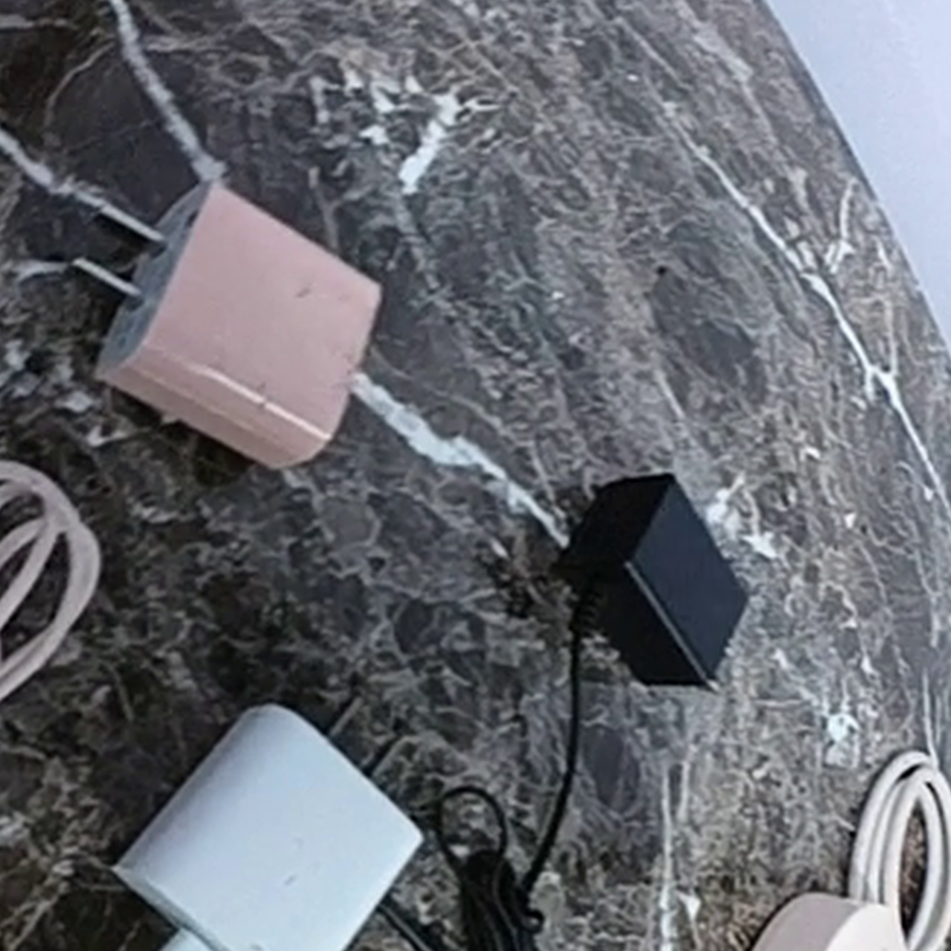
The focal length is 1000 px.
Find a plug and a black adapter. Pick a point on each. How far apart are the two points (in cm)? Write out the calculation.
Plug: at (243, 325), depth ≈ 17.6 cm
Black adapter: at (646, 555), depth ≈ 24.4 cm
Gap in the image plane ≈ 10.1 cm
Depth gap = 24.4 − 17.6 = 6.8 cm
Distance = √(gap in the image plane² + depth gap²) = √(10.1² + 6.8²) = 12.2 cm
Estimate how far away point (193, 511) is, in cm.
20.0
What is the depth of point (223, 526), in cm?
20.4
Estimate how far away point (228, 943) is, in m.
0.168
